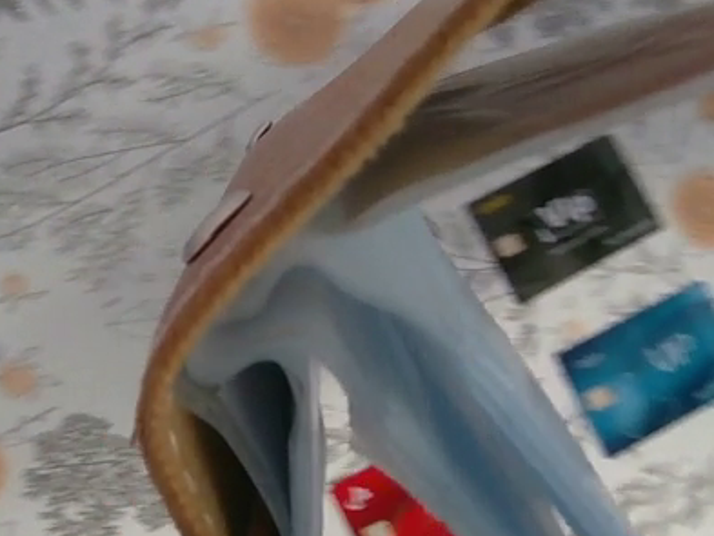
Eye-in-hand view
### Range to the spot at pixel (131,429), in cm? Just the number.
32.7

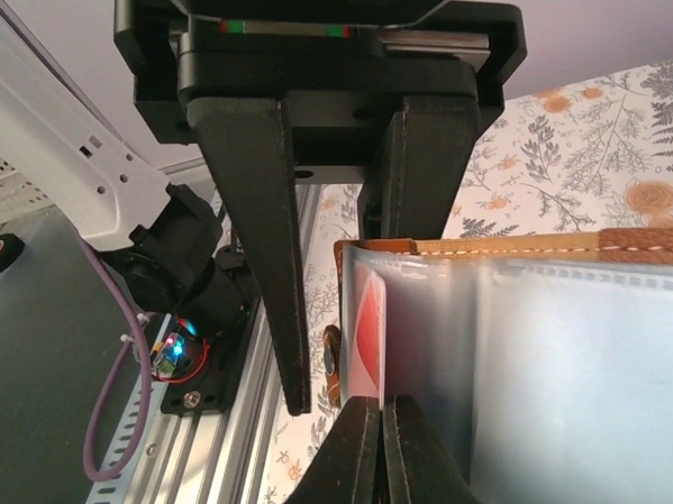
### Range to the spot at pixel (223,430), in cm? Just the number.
41.3

